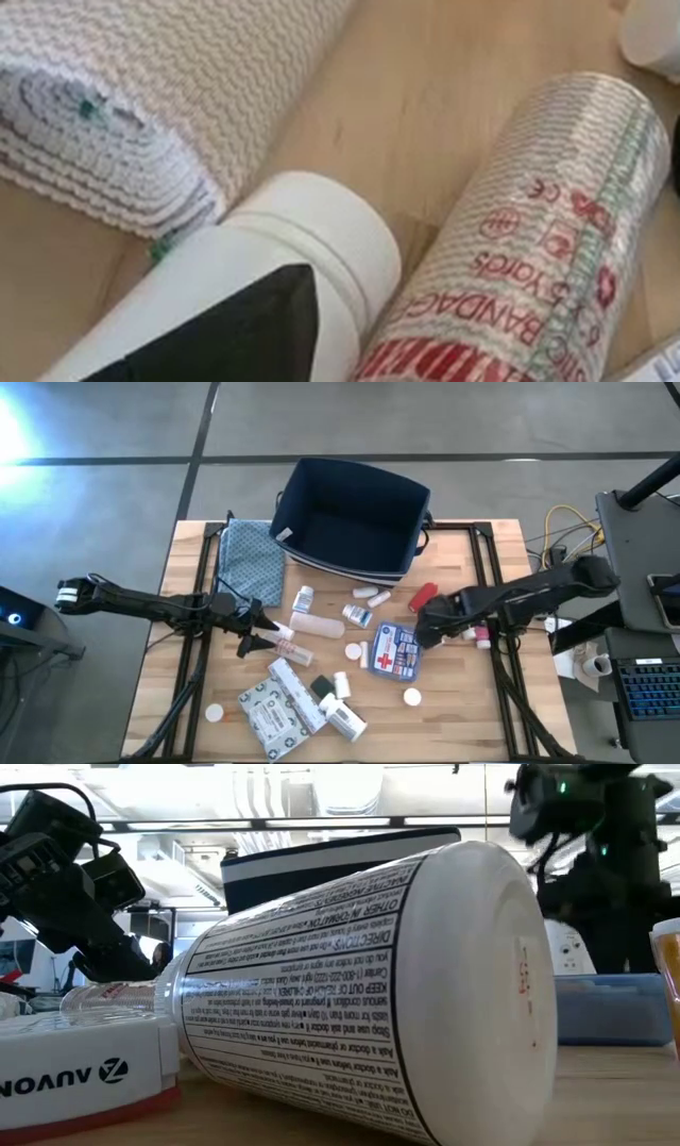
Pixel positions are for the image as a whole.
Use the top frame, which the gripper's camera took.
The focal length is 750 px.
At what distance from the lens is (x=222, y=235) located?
5.64 inches

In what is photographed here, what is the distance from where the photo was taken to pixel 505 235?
0.154 meters

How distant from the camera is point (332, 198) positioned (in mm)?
148

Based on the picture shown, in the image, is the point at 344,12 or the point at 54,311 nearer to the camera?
the point at 54,311

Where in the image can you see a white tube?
(272,266)

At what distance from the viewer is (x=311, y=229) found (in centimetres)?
14.3

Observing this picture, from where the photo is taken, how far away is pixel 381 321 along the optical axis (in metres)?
0.157

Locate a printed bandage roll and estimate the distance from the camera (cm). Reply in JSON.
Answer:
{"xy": [512, 321], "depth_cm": 13.9}

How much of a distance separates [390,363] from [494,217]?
42 millimetres

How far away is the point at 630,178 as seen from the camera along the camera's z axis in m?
0.179

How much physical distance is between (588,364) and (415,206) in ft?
0.243

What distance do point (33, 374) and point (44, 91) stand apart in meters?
0.055

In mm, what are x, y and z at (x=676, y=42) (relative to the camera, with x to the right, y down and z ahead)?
(128, -56, 265)

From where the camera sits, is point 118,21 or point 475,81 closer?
point 118,21

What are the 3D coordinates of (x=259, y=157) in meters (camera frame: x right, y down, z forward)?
(-0.017, -0.007, 0.169)

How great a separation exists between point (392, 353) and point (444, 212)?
0.079 meters

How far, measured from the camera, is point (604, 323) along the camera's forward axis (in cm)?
15.4

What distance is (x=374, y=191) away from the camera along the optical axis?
0.205 metres

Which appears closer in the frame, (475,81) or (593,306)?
(593,306)
